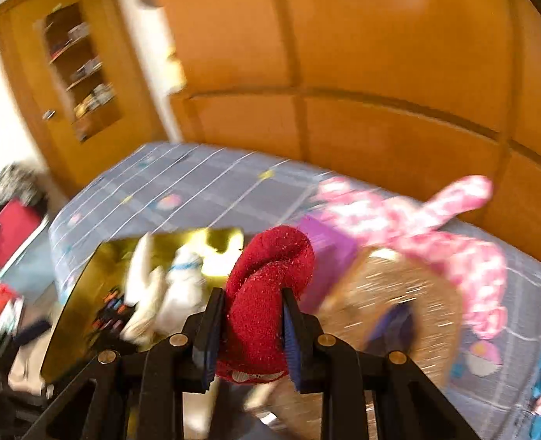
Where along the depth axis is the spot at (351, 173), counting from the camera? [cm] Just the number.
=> 46.4
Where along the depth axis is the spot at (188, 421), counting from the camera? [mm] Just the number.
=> 169
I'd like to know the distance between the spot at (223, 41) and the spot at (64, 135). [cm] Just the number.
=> 158.6
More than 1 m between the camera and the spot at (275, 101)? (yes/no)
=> no
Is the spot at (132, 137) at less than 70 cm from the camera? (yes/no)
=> no
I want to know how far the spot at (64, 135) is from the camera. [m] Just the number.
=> 1.172
